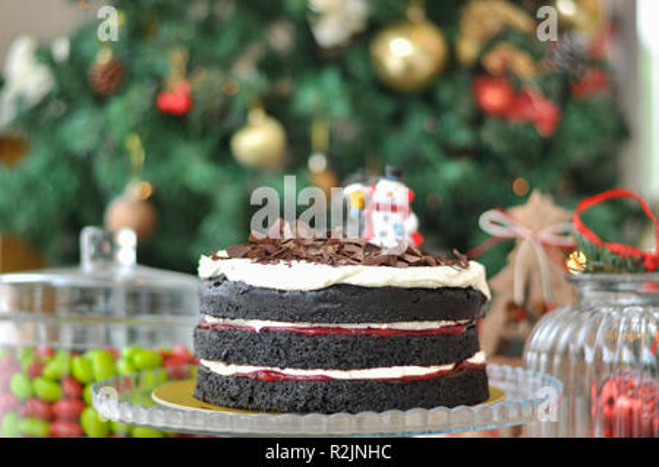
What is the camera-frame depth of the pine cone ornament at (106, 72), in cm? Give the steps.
Edge pixels: (106, 48), (106, 96)
Physical size across the view: about 16.8 cm
Size in the image = 96 - 48 = 48 px
Focal length: about 840 px
Depth = focal length * physical size / size in the image = 840 * 16.8 / 48 = 294.0 cm
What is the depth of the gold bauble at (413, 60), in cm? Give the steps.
Edge pixels: (370, 56), (447, 56)
Physical size across the view: about 24.3 cm
Size in the image = 447 - 370 = 77 px
Depth = focal length * physical size / size in the image = 840 * 24.3 / 77 = 265.1 cm
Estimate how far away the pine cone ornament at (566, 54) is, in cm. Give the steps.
Edge pixels: (572, 32), (572, 76)
Physical size across the view: about 15.7 cm
Size in the image = 76 - 32 = 44 px
Depth = focal length * physical size / size in the image = 840 * 15.7 / 44 = 299.7 cm
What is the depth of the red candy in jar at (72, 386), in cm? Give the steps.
Edge pixels: (70, 376), (70, 398)
Physical size across the view: about 3.6 cm
Size in the image = 398 - 376 = 22 px
Depth = focal length * physical size / size in the image = 840 * 3.6 / 22 = 137.5 cm
